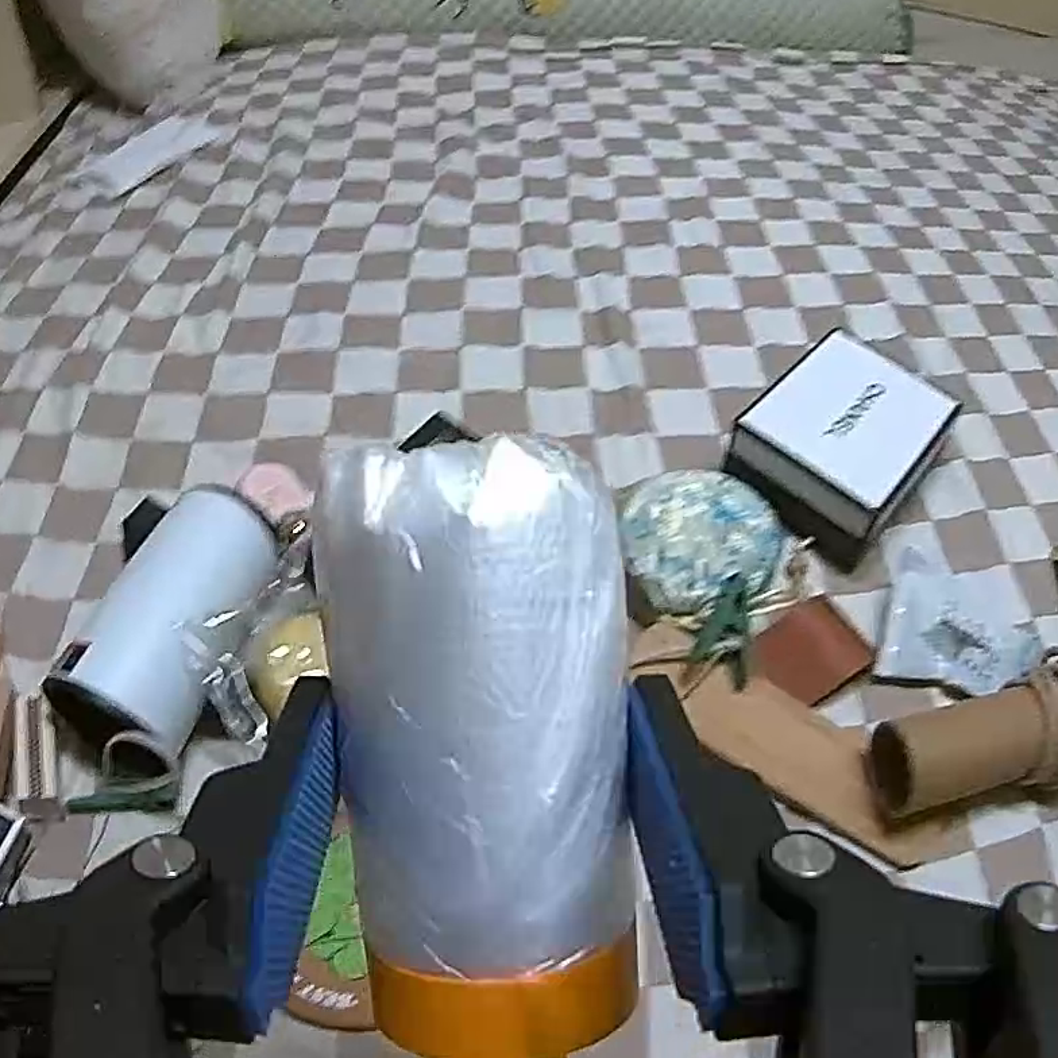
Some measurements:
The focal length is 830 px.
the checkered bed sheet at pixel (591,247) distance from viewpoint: 601 millimetres
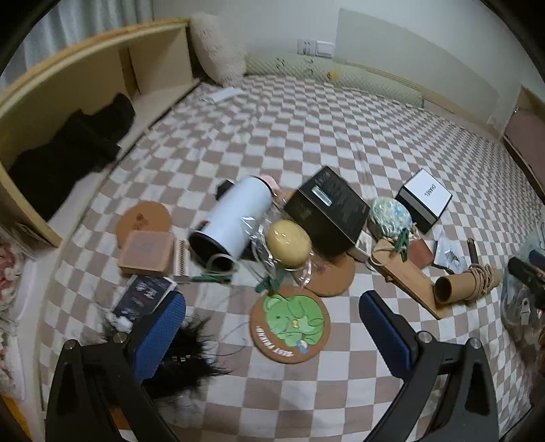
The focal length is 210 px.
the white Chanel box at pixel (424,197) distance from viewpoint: 305 millimetres
